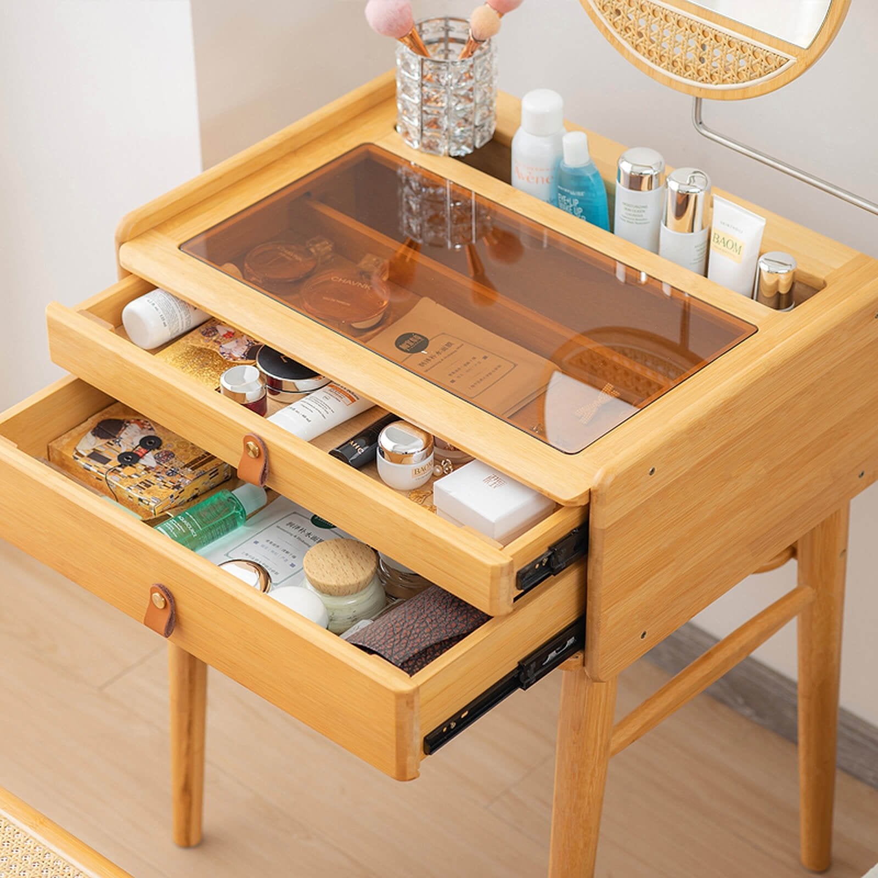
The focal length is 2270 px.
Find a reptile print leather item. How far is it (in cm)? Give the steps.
Position in the image: (421, 630)
Edge pixels: (355, 645), (480, 610)
Size in pixels = √((480 − 355)² + (645 − 610)²) = 130 px
Real size ≈ 9.4 cm
Depth = focal length × real size ÷ size in pixels = 2270 × 9.4 ÷ 130 = 164.1 cm
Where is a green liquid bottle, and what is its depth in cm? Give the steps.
Position in the image: (213, 516)
Edge pixels: (165, 535), (264, 493)
Size in pixels = √((264 − 165)² + (535 − 493)²) = 108 px
Real size ≈ 8.5 cm
Depth = focal length × real size ÷ size in pixels = 2270 × 8.5 ÷ 108 = 178.7 cm
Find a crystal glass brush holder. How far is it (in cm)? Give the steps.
Position in the image: (445, 91)
Edge pixels: (443, 17), (449, 155)
Size in pixels = √((449 − 443)² + (155 − 17)²) = 138 px
Real size ≈ 11.4 cm
Depth = focal length × real size ÷ size in pixels = 2270 × 11.4 ÷ 138 = 187.5 cm
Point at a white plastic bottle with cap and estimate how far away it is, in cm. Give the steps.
Position in the image: (538, 143)
Edge pixels: (532, 194), (544, 89)
Size in pixels = √((544 − 532)² + (194 − 89)²) = 106 px
Real size ≈ 8.6 cm
Depth = focal length × real size ÷ size in pixels = 2270 × 8.6 ÷ 106 = 184.2 cm
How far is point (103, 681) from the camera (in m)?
2.384
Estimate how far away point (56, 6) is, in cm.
211.0
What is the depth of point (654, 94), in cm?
203.2
